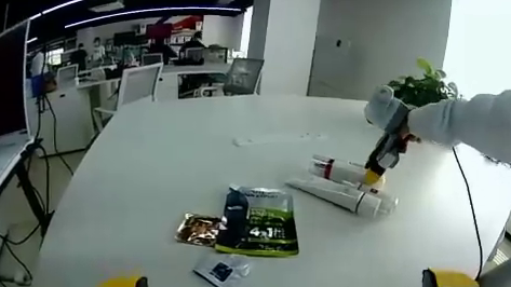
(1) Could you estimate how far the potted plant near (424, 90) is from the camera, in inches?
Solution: 34.5
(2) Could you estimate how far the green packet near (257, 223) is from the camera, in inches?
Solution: 13.6
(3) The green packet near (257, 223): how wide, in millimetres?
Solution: 114
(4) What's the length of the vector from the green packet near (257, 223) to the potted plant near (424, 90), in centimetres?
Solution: 98.4
